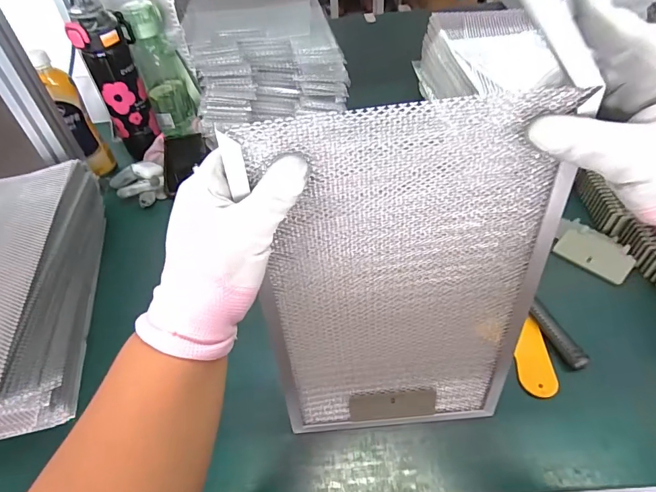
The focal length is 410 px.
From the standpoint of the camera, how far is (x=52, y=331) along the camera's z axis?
44.1 cm

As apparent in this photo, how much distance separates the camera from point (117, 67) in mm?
657

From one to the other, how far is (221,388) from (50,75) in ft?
2.040

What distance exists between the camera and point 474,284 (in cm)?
32.2

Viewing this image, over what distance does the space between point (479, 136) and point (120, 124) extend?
2.209ft

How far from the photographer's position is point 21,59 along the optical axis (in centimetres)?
52.5

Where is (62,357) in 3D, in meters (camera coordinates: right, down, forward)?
(-0.293, 0.122, 0.445)

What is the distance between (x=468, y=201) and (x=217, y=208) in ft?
0.531

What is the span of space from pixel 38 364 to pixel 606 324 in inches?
24.72

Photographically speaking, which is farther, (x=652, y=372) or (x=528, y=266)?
(x=652, y=372)

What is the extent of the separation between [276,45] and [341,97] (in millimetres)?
118

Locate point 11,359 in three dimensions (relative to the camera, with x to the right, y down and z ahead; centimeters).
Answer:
(-30.6, 11.0, 38.7)

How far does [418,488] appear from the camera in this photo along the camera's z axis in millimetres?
397

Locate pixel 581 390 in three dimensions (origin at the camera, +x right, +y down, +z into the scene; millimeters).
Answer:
(289, 165, 486)

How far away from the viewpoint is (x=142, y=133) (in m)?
0.745

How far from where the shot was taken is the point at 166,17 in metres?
0.736

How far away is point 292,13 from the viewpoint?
0.593m

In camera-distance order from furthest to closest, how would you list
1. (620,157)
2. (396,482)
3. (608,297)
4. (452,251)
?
(608,297) > (396,482) > (452,251) > (620,157)

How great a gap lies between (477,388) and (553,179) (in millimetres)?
233

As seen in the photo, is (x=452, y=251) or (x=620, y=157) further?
(x=452, y=251)

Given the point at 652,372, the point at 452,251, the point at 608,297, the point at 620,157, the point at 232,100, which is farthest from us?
the point at 232,100

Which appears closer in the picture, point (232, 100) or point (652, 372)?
point (652, 372)

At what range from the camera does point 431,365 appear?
390 millimetres
